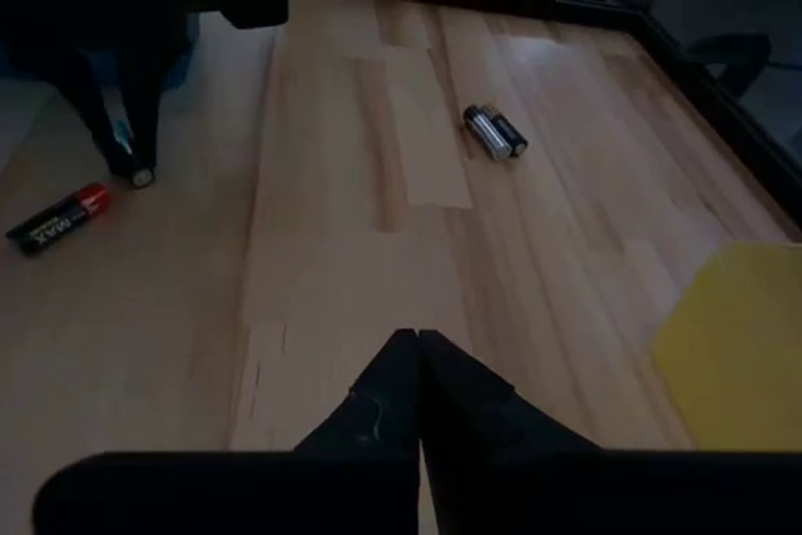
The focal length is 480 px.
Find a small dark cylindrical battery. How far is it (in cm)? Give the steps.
Pixel: (40, 231)
Edges: (18, 245), (106, 190)
Apparent size = sqrt((106 - 18)^2 + (245 - 190)^2) = 104 px
Actual size: about 4.9 cm
Distance from the camera = focal length * actual size / apparent size = 480 * 4.9 / 104 = 22.6 cm
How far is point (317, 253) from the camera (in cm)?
26.2
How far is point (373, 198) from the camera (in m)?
0.297
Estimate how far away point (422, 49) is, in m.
0.434
